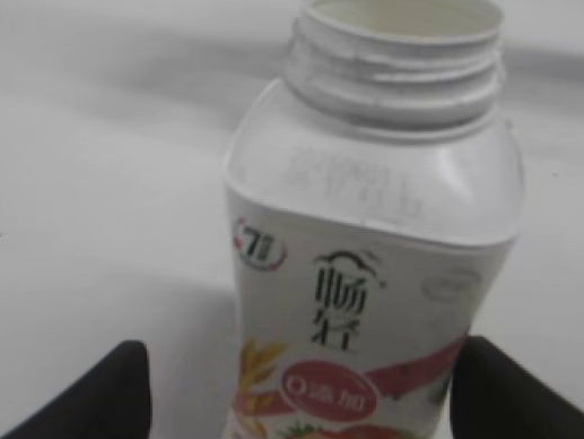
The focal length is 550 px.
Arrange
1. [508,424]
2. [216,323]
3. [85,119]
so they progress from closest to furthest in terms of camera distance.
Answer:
1. [508,424]
2. [216,323]
3. [85,119]

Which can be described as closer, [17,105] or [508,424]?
[508,424]

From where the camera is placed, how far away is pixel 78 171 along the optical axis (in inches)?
9.88

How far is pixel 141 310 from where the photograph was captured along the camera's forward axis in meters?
0.192

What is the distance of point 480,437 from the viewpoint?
104 mm

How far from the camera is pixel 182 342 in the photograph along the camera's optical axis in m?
0.183

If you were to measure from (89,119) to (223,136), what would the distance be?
2.75 inches

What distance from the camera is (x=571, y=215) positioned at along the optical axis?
24.6cm

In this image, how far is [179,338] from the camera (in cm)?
18.3

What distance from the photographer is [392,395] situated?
0.117 metres

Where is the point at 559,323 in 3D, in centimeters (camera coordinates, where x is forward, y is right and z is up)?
(19.8, 9.4, -3.6)

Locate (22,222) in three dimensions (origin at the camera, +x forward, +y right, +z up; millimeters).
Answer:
(222, -108, -1)

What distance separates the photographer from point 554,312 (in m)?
0.202

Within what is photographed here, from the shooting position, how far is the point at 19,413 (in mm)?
161

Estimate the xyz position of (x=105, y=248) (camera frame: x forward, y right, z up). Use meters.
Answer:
(0.214, -0.072, -0.011)

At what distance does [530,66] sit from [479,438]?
1.012ft

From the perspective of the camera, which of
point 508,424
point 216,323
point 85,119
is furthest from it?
point 85,119

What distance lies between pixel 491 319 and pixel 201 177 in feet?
0.444

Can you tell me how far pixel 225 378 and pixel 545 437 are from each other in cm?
10.9

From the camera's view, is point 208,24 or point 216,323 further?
point 208,24

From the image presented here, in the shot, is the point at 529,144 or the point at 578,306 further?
the point at 529,144

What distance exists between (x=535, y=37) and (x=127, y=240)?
319mm

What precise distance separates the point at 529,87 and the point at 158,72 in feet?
0.722
